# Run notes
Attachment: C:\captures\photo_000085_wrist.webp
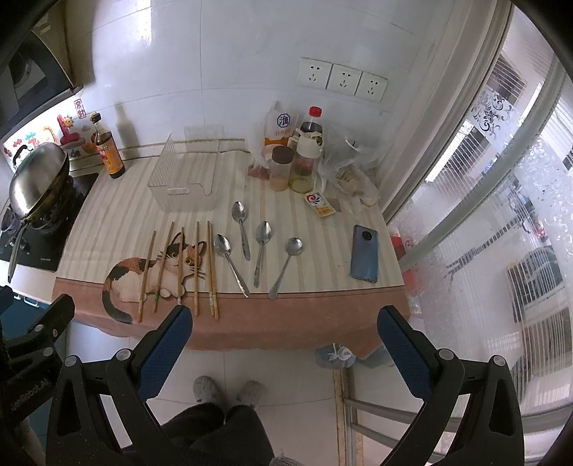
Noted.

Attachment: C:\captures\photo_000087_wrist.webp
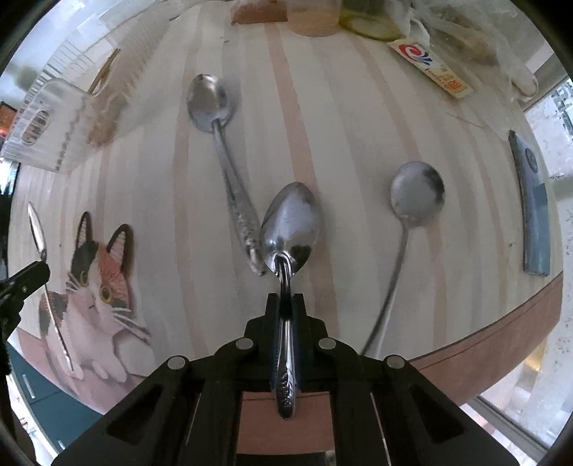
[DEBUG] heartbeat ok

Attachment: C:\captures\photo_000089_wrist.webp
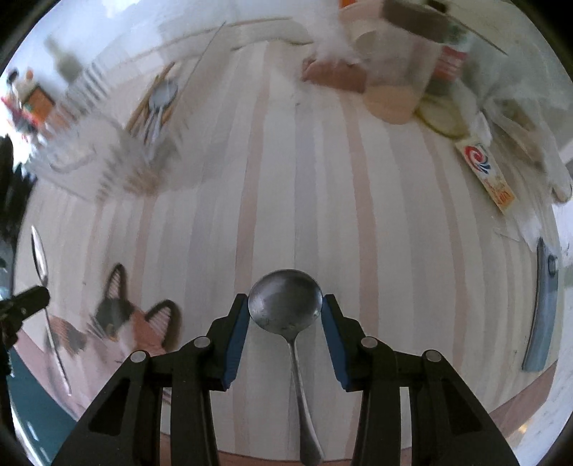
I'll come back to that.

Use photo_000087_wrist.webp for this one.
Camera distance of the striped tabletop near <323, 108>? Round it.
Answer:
approx. 0.14 meters
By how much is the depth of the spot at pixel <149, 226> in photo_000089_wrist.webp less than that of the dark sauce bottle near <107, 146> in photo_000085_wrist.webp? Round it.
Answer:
0.30 meters
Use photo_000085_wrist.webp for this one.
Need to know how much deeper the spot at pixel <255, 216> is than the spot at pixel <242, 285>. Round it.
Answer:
approx. 0.09 meters
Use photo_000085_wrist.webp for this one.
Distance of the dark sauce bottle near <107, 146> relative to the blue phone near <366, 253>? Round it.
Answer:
approx. 0.82 meters
